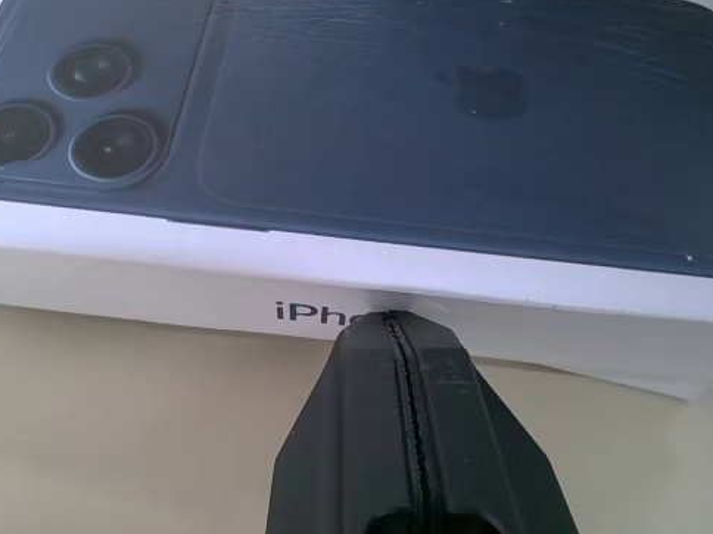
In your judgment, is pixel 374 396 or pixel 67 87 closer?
pixel 374 396

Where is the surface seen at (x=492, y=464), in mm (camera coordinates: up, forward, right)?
(-21, 62, 14)

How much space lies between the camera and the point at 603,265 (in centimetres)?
9.3

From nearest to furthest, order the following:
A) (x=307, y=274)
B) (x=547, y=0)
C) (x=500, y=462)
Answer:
(x=500, y=462)
(x=307, y=274)
(x=547, y=0)

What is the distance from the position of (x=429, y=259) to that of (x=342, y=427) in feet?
0.114

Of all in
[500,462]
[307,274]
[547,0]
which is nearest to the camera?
[500,462]

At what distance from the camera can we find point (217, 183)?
95 millimetres

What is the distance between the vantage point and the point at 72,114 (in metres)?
0.100

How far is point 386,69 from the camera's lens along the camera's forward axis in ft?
0.363

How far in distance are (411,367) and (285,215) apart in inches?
1.33

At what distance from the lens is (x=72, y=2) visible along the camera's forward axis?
0.112 meters

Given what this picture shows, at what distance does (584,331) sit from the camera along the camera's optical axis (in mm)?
94

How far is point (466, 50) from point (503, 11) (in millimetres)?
14

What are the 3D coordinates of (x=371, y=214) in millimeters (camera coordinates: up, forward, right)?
(8, 94, 2)

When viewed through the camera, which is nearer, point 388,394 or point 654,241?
point 388,394

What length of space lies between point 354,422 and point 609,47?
0.096 m

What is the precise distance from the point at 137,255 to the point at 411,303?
4.2 centimetres

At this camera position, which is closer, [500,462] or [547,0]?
[500,462]

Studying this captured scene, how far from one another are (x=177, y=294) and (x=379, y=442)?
0.048 meters

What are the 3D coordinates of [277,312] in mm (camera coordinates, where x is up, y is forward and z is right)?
(-8, 97, -13)

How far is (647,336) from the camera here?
0.094 m

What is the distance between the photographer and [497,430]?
6.7cm

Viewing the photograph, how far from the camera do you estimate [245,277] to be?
88 millimetres
